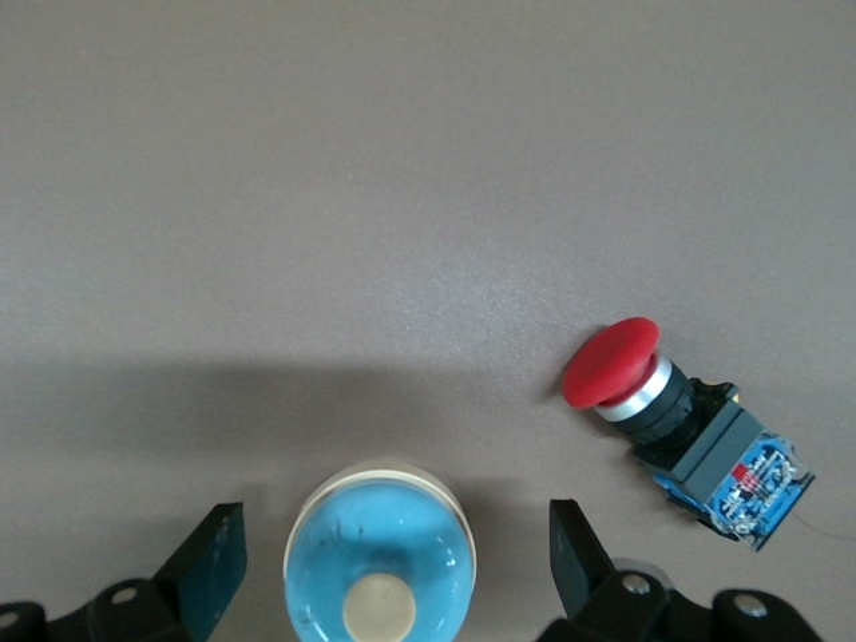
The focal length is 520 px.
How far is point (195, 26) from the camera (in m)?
0.187
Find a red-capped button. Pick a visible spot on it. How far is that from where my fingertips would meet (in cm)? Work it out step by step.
Where the fingertips would meet: at (396, 511), depth: about 16.4 cm
Red-capped button: at (607, 368), depth: about 16.3 cm
Ahead = object depth - fingertip depth = 16.3 - 16.4 = -0.1 cm
Right of the fingertips: about 6.7 cm
Down from the fingertips: about -4.5 cm
Straight-line distance = sqrt(ahead^2 + right^2 + down^2) = sqrt((-0.1)^2 + 6.7^2 + (-4.5)^2) = 8.1 cm
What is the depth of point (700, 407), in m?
0.166
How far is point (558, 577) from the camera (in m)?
0.140
